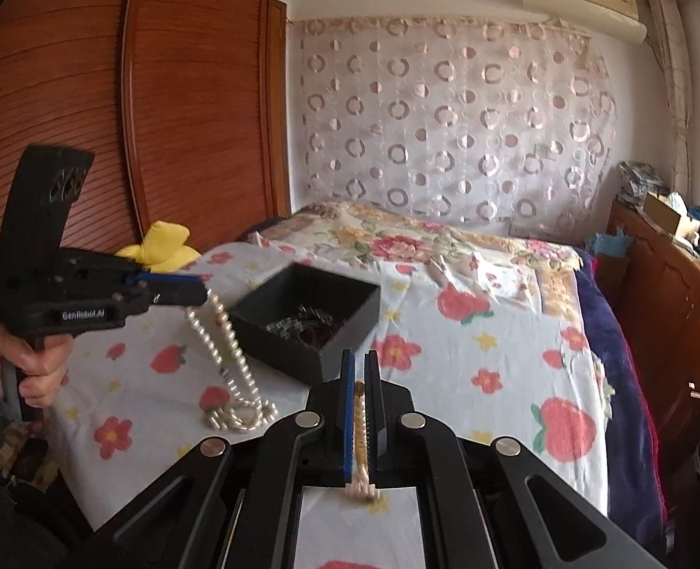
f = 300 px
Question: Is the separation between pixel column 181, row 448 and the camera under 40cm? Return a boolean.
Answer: True

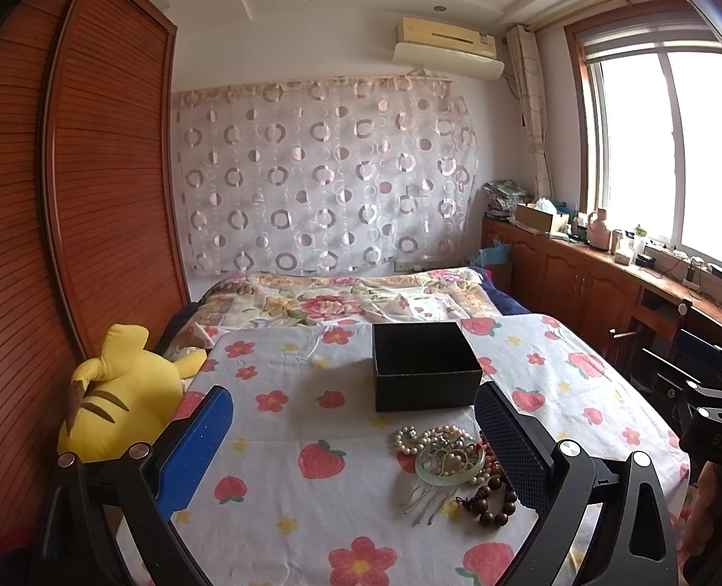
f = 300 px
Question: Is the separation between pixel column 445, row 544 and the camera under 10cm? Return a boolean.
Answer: False

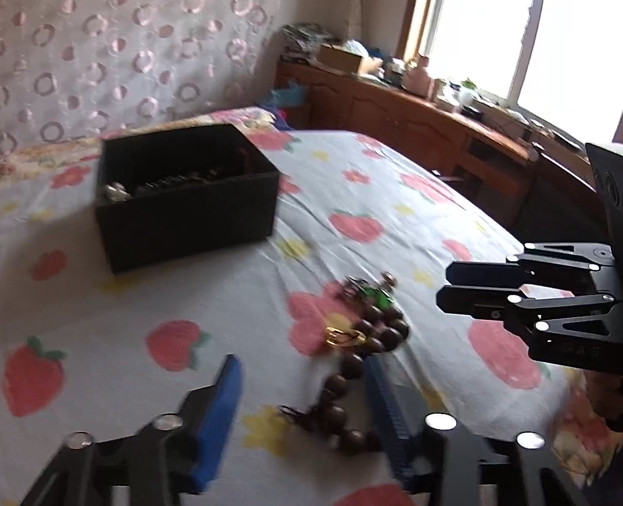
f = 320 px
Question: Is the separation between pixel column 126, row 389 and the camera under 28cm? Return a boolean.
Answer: True

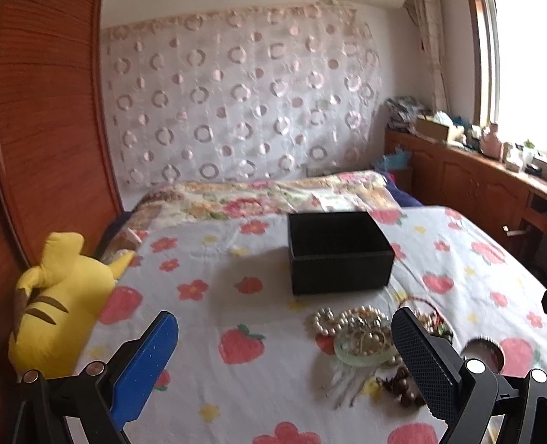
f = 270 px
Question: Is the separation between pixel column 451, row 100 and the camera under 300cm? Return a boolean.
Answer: True

